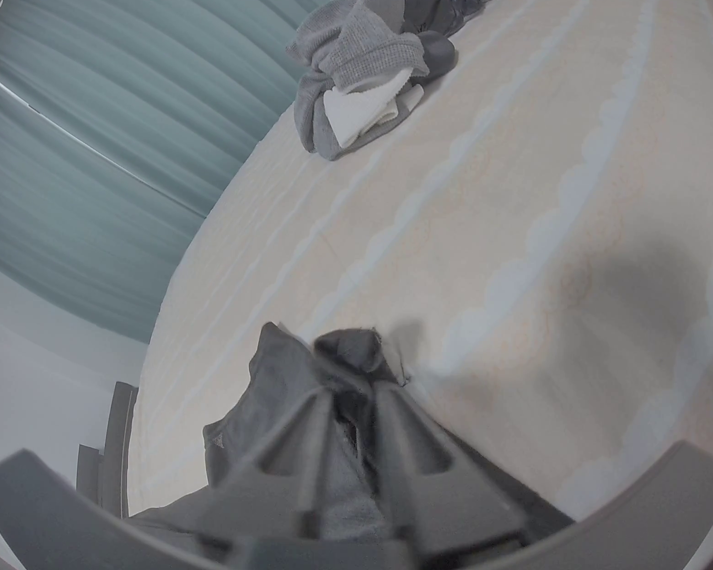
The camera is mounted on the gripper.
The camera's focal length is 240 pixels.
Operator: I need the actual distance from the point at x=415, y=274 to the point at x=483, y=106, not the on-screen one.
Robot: 13.5 centimetres
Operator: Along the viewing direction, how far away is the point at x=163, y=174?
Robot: 106.3 centimetres
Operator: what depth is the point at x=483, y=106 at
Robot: 13.0 centimetres
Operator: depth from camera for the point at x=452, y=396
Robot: 9.0 centimetres
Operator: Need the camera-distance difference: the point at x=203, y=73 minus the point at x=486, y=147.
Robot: 68.3 centimetres
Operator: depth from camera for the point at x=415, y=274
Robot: 12.4 centimetres
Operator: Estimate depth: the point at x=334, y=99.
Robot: 20.3 centimetres
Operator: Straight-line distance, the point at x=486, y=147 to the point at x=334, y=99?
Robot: 17.2 centimetres
